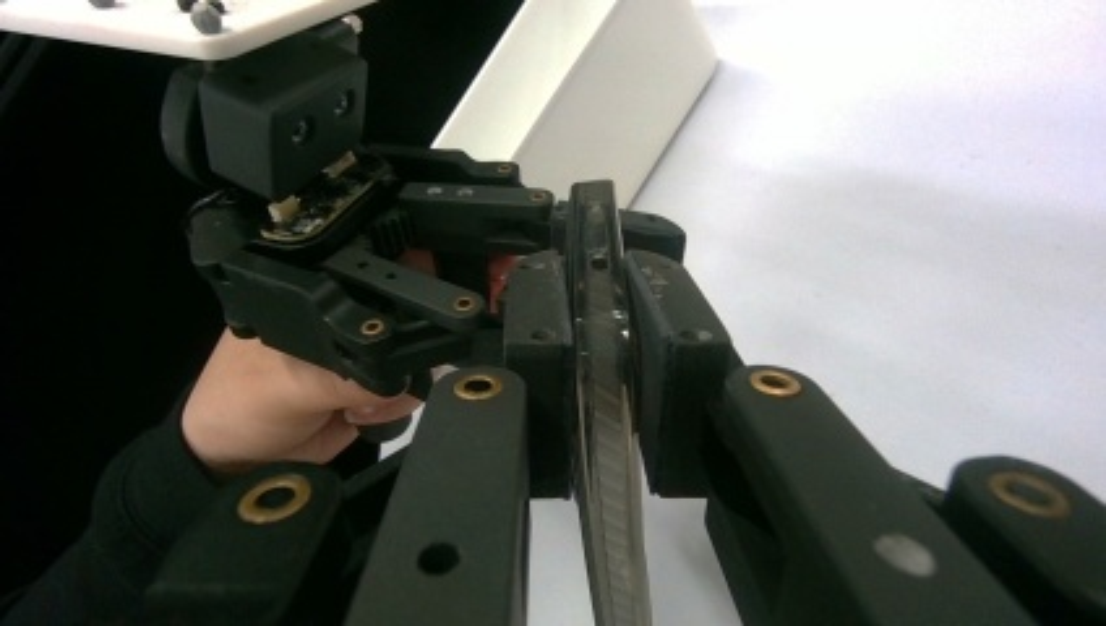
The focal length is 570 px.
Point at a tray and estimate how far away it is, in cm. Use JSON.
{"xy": [588, 89], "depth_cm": 30.4}
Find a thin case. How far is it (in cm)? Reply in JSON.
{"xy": [606, 520], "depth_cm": 8.8}
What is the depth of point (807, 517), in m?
0.052
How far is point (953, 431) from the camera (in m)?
0.201
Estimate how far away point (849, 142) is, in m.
0.280
